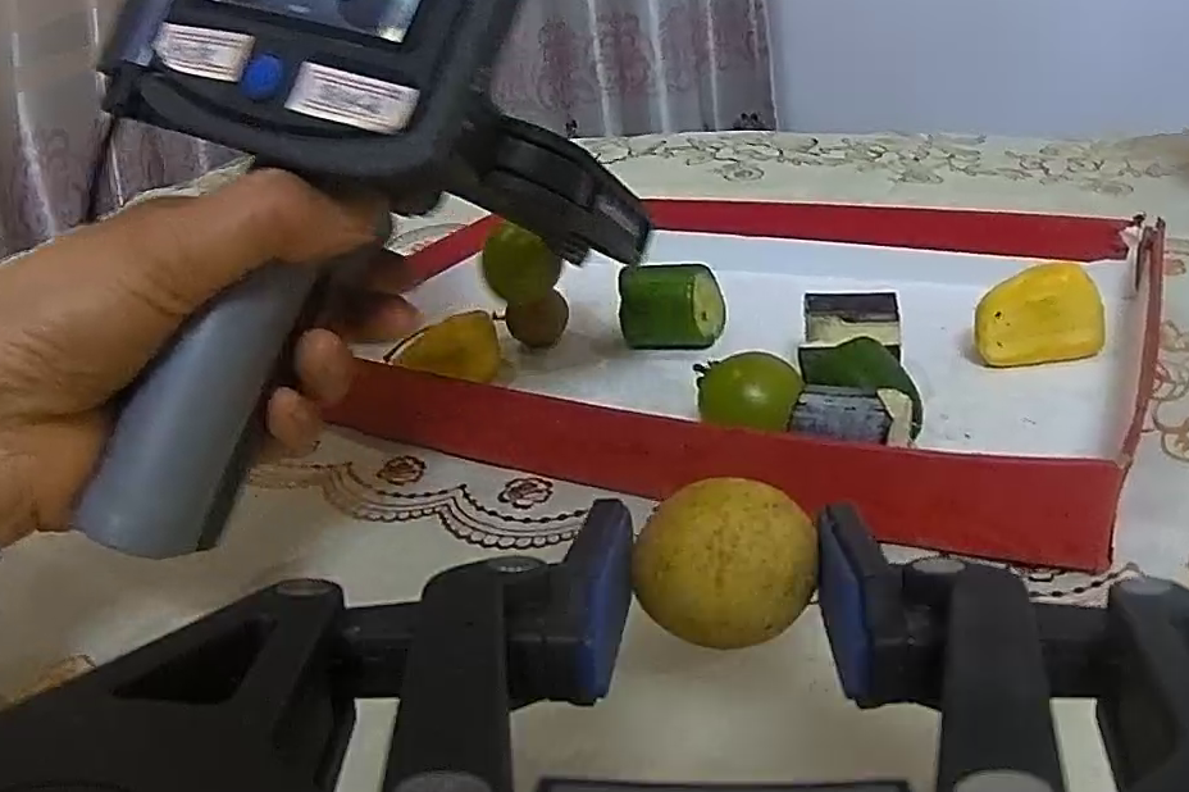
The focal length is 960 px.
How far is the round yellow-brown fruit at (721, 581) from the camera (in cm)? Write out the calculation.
Actual size ≈ 2.4 cm
Edge pixels: (715, 647), (732, 478)
Size in pixels = √((732 − 715)² + (647 − 478)²) = 170 px
Depth = focal length × actual size / size in pixels = 960 × 2.4 / 170 = 13.6 cm
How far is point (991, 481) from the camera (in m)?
0.234
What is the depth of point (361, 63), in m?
0.197
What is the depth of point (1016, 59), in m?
1.239
